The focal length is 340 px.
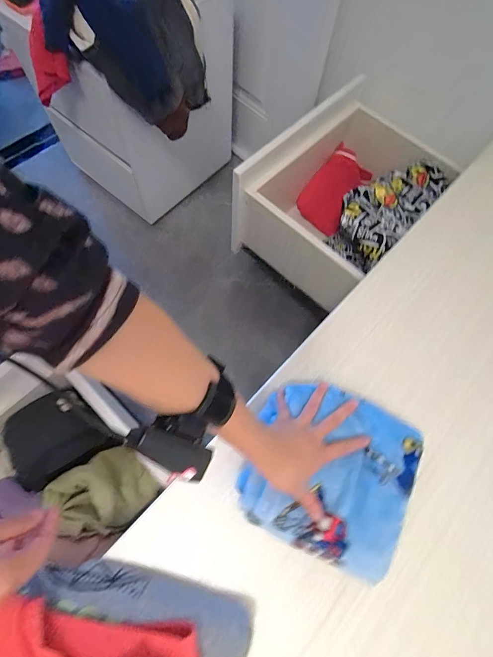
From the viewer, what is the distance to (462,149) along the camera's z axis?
0.949m

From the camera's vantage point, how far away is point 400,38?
518mm

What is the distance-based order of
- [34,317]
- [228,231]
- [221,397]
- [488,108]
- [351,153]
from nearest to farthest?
[34,317] → [221,397] → [488,108] → [351,153] → [228,231]

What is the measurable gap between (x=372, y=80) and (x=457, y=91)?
17.9 cm

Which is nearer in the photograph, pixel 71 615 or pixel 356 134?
pixel 71 615

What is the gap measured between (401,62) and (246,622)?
0.893 metres

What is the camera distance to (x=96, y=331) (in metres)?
0.216

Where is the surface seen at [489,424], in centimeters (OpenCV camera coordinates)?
(37.8, 15.0, 52.5)

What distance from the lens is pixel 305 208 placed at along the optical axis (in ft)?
3.373

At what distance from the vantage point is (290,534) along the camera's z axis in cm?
40.3

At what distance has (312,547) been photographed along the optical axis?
1.305ft

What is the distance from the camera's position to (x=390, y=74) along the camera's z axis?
2.207ft

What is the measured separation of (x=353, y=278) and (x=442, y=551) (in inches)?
19.25

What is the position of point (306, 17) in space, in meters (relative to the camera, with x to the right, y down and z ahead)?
(0.116, -0.597, 0.647)

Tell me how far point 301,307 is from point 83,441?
0.662 meters

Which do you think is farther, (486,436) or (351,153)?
(351,153)

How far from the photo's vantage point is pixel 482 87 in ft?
2.196

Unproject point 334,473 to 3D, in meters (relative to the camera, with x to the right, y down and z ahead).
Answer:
(0.109, 0.180, 0.417)

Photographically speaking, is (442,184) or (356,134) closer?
(442,184)

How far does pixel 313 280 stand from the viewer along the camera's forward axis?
2.746 feet

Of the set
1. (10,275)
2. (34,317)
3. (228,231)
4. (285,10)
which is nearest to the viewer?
(10,275)

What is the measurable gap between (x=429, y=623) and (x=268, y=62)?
1.164 meters

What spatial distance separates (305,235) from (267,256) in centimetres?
16.7
